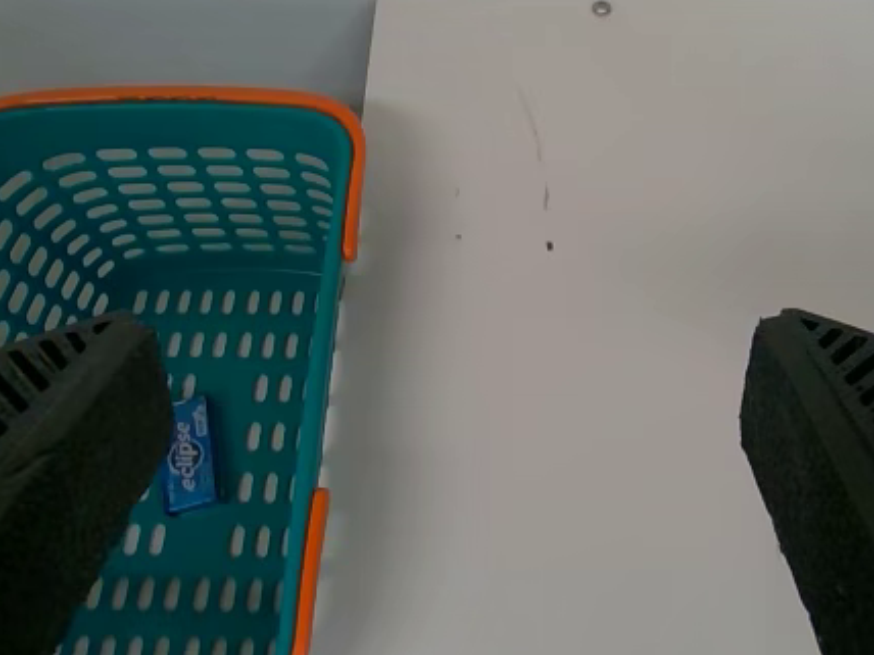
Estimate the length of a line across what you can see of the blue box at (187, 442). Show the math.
True size ~ 7.6 cm
Endpoints: (185, 401), (191, 509)
Size in the image = sqrt((191 - 185)**2 + (509 - 401)**2) = 108 px
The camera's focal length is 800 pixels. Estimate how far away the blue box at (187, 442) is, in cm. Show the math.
Depth = focal length * true size / size in the image = 800 * 7.6 / 108 = 56.3 cm
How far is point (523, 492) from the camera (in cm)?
43.5
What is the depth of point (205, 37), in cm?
64.2
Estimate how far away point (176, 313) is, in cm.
63.1
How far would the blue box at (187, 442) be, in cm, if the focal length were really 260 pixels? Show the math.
Depth = focal length * true size / size in the image = 260 * 7.6 / 108 = 18.3 cm
